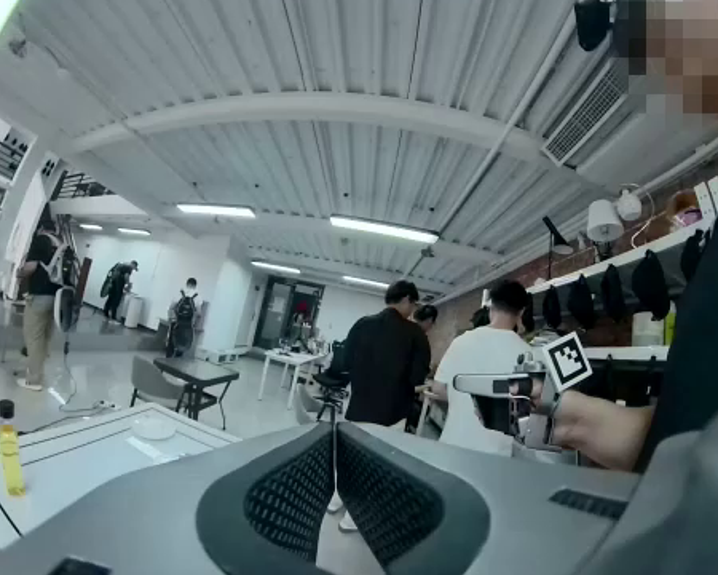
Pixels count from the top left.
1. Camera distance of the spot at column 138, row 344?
About 3.66 m
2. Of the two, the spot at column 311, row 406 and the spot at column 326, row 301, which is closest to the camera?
The spot at column 311, row 406
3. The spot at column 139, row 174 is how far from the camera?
About 2.78 m
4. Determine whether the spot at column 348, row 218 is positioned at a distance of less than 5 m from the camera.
Yep
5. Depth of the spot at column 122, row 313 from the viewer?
About 4.38 m
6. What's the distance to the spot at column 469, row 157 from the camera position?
About 1.99 m
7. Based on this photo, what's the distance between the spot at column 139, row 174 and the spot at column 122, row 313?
About 3.82 m
